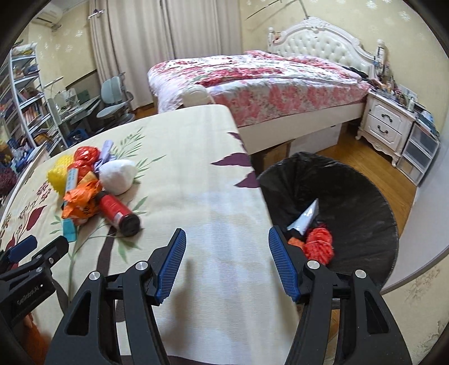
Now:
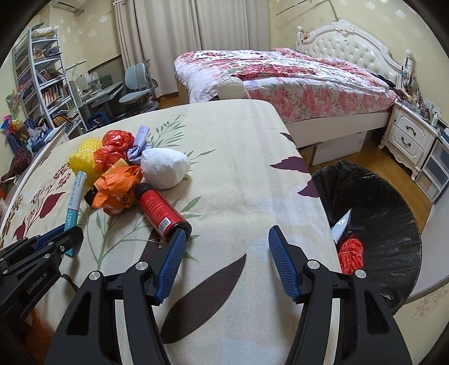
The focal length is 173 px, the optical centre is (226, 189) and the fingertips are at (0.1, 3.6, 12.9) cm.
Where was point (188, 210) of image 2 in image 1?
[138, 208]
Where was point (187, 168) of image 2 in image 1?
[136, 174]
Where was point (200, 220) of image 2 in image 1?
[146, 216]
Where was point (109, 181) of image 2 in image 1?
[73, 195]
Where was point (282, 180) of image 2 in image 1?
[220, 175]
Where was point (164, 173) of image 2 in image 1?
[116, 180]
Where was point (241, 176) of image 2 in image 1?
[184, 175]
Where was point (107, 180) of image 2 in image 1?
[71, 194]
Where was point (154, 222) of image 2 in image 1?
[111, 221]
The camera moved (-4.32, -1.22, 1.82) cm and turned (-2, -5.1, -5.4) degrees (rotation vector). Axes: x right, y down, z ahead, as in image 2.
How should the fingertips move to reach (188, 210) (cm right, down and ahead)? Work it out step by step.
Same point in image 1: (138, 208)
Lens distortion: too large to triangulate
Depth by eye ≈ 14.8 cm
Right of the camera = (x - centre x) * depth / focal length = (188 - 226) * 14.8 / 173 = -3.3 cm
Down from the camera = (y - centre y) * depth / focal length = (210 - 189) * 14.8 / 173 = 1.8 cm
From the fingertips = (right, down, depth) - fingertips = (-3.3, 1.8, 14.8) - (0.1, 3.6, 12.9) = (-3.4, -1.8, 1.9) cm
Between the fingers? no
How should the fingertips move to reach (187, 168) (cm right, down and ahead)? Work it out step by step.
Same point in image 1: (136, 174)
Lens distortion: too large to triangulate
Depth by eye ≈ 16.1 cm
Right of the camera = (x - centre x) * depth / focal length = (187 - 226) * 16.1 / 173 = -3.6 cm
Down from the camera = (y - centre y) * depth / focal length = (168 - 189) * 16.1 / 173 = -2.0 cm
From the fingertips = (right, down, depth) - fingertips = (-3.6, -2.0, 16.1) - (0.1, 3.6, 12.9) = (-3.7, -5.6, 3.2) cm
Between the fingers? no
